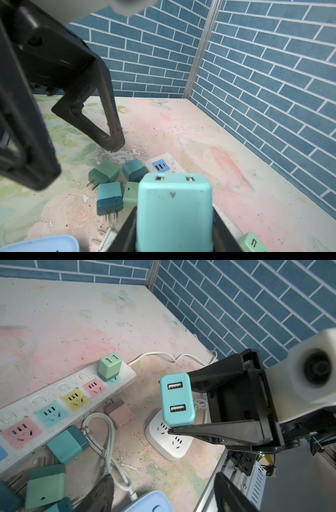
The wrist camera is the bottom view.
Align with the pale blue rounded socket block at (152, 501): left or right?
left
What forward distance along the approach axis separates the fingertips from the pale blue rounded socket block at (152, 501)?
3.0 in
